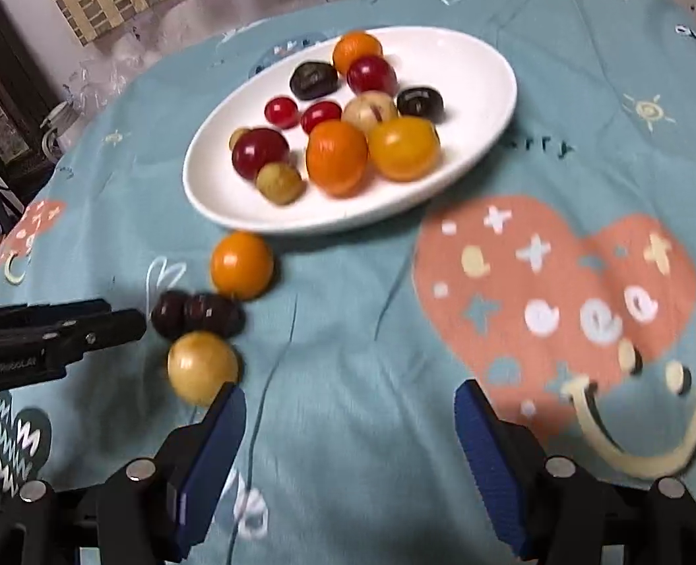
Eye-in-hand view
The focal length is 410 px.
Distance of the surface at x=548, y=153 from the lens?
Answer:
Depth: 21.9 centimeters.
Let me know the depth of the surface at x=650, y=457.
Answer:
I'd say 11.8 centimeters.
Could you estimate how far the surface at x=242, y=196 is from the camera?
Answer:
About 28.3 centimeters.
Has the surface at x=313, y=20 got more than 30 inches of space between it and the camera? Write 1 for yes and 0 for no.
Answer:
0
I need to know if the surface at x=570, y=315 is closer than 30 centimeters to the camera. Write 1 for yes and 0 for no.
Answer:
1
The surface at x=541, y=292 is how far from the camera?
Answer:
About 17.7 centimeters.
